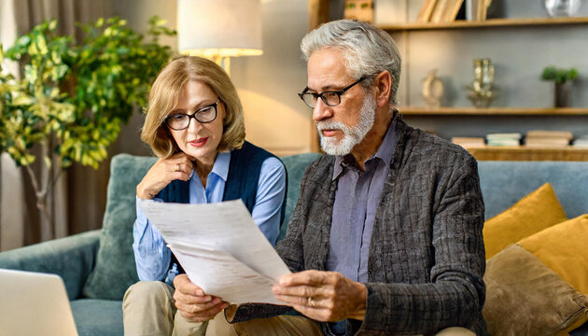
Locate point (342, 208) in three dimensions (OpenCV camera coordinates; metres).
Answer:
(0.12, 0.10, 1.55)

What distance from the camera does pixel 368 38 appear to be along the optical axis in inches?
58.2

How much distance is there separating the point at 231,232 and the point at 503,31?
11.1 ft

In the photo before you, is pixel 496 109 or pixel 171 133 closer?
pixel 171 133

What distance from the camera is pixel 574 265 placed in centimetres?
175

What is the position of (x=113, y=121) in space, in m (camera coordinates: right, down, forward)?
(-0.88, -0.23, 3.10)

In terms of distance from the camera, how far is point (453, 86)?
13.4 feet

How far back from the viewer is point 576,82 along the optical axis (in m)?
3.89

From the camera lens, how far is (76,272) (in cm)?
228

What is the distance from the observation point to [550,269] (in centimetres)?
175

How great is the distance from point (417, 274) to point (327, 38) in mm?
578

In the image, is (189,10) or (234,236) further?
(189,10)

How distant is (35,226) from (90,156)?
1.99ft

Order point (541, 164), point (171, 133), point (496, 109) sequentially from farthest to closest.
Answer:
point (496, 109), point (541, 164), point (171, 133)

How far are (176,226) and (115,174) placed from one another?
1294mm

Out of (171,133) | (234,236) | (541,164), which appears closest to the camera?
(234,236)

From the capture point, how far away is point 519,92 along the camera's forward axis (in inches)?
157

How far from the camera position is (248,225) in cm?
104

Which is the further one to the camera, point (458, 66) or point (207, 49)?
point (458, 66)

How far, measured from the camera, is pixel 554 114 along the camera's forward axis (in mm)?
3891

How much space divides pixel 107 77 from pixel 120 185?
83 centimetres

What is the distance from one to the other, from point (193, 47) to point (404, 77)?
157cm

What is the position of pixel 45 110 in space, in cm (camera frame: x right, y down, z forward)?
(-109, -25, 278)
